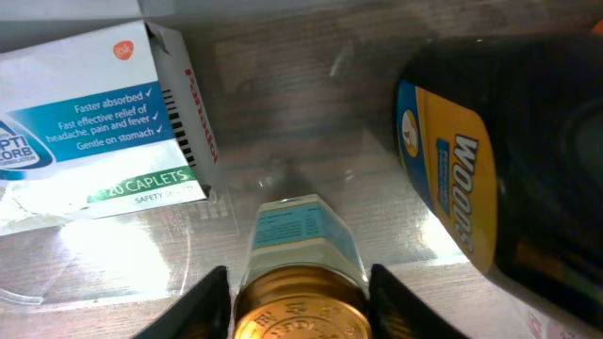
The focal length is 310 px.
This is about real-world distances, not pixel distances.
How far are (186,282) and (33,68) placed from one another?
10.5 cm

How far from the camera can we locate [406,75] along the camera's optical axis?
97 mm

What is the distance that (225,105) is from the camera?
0.364ft

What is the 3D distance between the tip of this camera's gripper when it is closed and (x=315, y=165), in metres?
0.044

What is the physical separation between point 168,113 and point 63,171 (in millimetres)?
34

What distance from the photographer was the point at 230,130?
4.51 inches

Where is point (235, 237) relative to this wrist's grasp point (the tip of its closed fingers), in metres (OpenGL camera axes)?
(-0.029, 0.004, -0.039)

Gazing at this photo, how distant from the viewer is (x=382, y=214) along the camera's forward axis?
131mm

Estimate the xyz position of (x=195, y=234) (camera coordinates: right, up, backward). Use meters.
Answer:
(-0.047, -0.028, -0.133)

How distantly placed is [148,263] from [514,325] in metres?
0.190

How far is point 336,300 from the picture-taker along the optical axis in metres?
0.069

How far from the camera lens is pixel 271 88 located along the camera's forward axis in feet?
0.357

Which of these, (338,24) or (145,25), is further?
(338,24)

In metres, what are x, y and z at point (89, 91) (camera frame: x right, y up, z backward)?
(-0.053, 0.019, -0.075)

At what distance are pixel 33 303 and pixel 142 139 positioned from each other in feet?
0.443

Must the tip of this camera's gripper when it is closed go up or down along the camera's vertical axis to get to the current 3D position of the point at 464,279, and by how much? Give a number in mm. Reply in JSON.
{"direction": "down", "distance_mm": 19}

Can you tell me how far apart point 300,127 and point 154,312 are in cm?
12.0

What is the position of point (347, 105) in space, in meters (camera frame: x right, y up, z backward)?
(0.016, 0.023, -0.112)

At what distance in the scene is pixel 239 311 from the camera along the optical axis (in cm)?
7.3

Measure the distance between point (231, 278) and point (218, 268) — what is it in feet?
0.194

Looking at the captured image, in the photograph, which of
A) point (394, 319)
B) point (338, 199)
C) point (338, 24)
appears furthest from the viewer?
point (338, 199)

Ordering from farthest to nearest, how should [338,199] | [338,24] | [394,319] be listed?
[338,199], [338,24], [394,319]

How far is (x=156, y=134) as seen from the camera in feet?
0.254

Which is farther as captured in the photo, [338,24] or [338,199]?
[338,199]

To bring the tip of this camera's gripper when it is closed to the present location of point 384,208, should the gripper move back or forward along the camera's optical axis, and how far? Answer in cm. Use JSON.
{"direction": "forward", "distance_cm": 3.5}

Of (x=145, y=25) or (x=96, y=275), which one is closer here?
(x=145, y=25)

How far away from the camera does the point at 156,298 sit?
0.485ft
